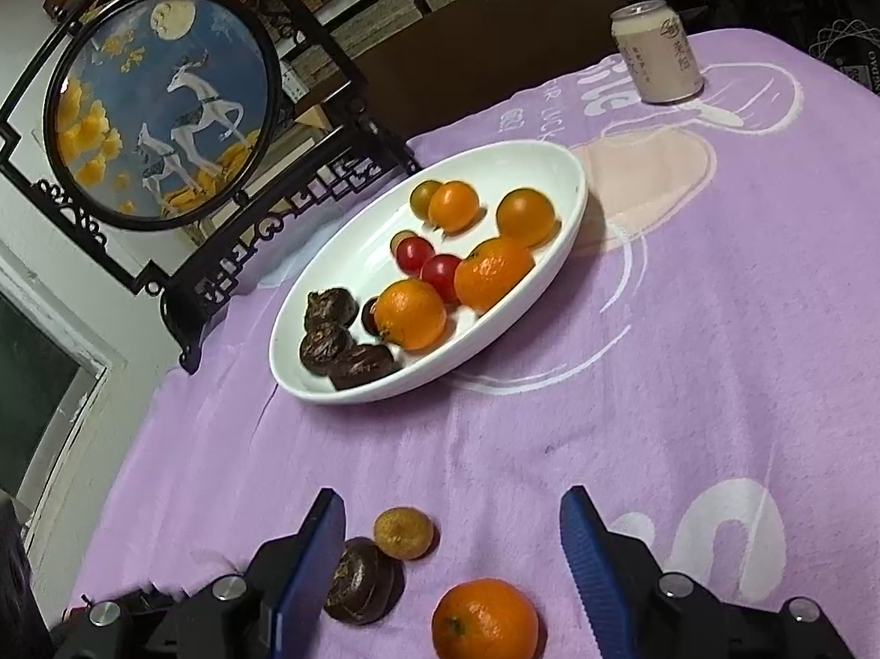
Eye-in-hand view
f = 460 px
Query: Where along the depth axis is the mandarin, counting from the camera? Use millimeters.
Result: about 134 millimetres
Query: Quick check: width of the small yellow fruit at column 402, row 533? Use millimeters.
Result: about 28 millimetres
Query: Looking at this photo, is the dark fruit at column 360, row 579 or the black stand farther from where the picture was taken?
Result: the black stand
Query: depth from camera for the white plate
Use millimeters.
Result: about 287 millimetres
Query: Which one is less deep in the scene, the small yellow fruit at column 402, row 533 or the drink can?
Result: the small yellow fruit
